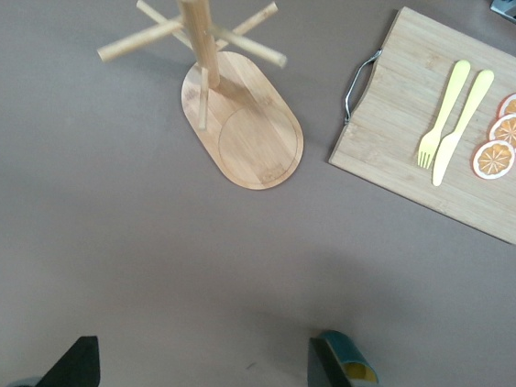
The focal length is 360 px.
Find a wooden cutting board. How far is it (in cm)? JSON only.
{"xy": [397, 110], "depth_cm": 52.2}
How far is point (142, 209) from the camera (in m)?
0.571
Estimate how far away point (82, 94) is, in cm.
54.7
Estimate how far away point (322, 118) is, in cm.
54.2
